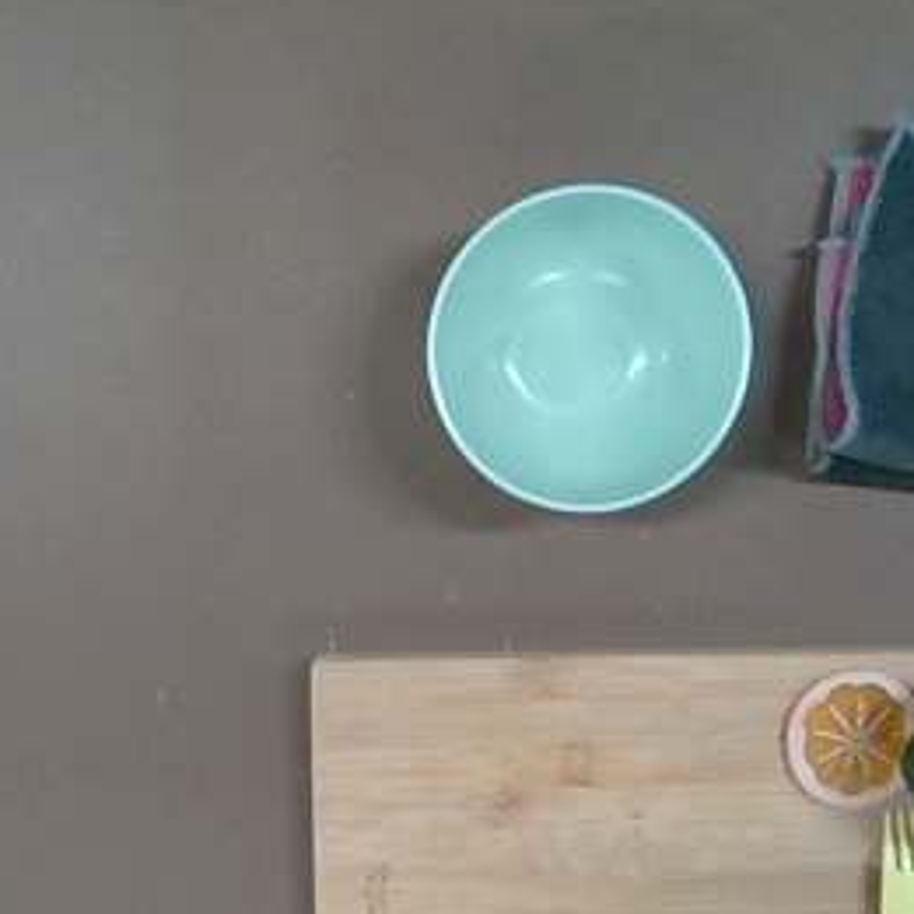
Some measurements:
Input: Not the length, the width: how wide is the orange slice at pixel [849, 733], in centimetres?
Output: Approximately 4.7 centimetres.
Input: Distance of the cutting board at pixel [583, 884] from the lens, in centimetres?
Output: Estimated at 57.1 centimetres.
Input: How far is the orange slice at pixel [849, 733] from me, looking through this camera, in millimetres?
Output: It's about 554 millimetres away.
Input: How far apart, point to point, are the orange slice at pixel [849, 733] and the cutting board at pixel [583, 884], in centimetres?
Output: Roughly 12.6 centimetres in a straight line.
